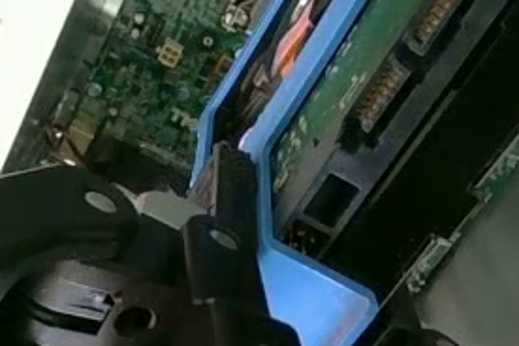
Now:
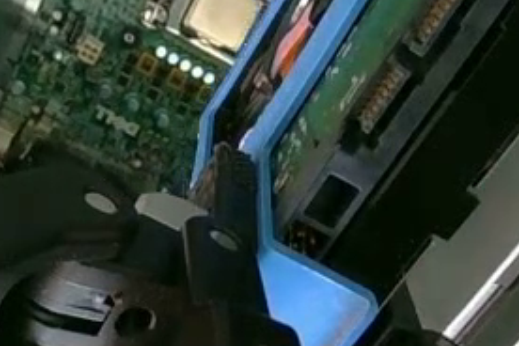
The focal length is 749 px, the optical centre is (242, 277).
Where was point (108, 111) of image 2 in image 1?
[183, 114]
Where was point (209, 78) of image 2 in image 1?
hidden
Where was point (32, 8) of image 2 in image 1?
[112, 11]
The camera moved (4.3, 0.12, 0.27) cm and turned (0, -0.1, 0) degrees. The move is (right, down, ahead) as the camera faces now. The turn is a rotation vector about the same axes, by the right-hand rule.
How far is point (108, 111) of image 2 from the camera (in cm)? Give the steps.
In image 1: (183, 114)
Lens distortion: small
Corrected for the turn = (183, 114) rotated by (0, 0.1, 0) degrees = (184, 114)
Parallax in x = 184 - 108 = 76 px
Pixels from centre = 184 - 242 = -58 px
Depth = (focal length × move right - pixels from centre × move ahead) / parallax = (749 × 4.3 - (-58) × 0.27) / 76 = (3220.7 - (-15.66)) / 76 = 3236.36 / 76 = 42.6 cm
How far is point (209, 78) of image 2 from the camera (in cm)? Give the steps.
In image 1: hidden, so can't triangulate
Depth by eye ≈ 40.9 cm
